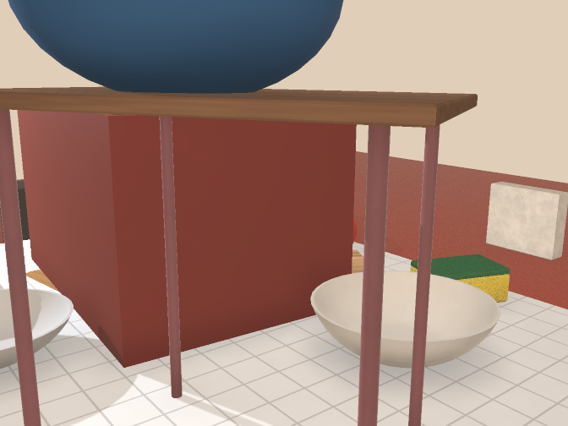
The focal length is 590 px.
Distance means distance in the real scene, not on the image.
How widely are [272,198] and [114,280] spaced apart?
0.17m

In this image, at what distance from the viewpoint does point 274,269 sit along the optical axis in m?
0.59

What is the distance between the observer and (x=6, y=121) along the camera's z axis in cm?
29.7

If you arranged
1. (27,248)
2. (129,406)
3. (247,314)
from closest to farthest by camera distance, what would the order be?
(129,406), (247,314), (27,248)

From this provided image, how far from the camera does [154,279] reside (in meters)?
0.53

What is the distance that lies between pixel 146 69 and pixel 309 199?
35.5 cm

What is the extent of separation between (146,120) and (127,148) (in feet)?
0.09

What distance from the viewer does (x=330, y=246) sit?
631mm

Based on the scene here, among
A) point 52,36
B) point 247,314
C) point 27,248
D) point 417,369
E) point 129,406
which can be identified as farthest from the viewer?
point 27,248

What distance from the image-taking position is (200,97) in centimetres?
23.4

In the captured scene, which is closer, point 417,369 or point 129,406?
point 417,369

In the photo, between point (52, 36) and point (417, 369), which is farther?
point (417, 369)

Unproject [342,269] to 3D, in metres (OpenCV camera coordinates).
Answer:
(0.065, 0.062, 0.647)

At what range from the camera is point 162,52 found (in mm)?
252

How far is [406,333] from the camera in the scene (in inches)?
22.94

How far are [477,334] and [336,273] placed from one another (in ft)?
0.65

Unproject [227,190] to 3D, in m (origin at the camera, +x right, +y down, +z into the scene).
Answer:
(-0.052, -0.021, 0.548)

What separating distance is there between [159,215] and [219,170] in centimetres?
6.8

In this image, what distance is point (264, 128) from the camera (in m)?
0.56

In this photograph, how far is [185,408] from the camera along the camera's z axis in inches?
18.15

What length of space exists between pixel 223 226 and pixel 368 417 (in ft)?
1.07

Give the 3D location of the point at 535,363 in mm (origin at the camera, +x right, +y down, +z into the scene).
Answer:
(231, 138, 529)

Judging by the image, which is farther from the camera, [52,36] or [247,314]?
[247,314]
